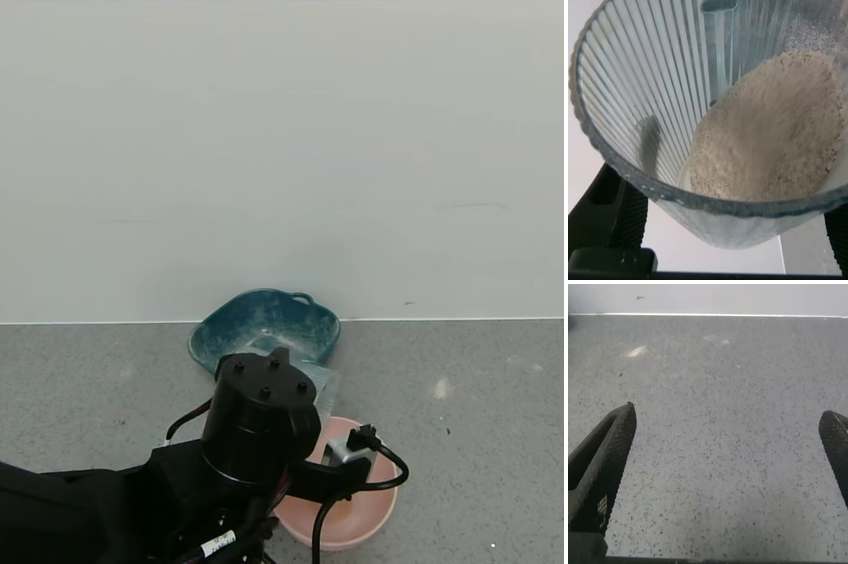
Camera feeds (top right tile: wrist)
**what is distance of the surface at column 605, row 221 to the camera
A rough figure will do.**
7 centimetres

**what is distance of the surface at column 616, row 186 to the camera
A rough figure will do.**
9 centimetres

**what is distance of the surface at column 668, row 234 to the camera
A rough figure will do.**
58 centimetres

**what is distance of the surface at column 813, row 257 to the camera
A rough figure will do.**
56 centimetres

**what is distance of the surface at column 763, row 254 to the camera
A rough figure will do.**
70 centimetres

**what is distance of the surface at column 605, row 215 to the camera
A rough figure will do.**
7 centimetres

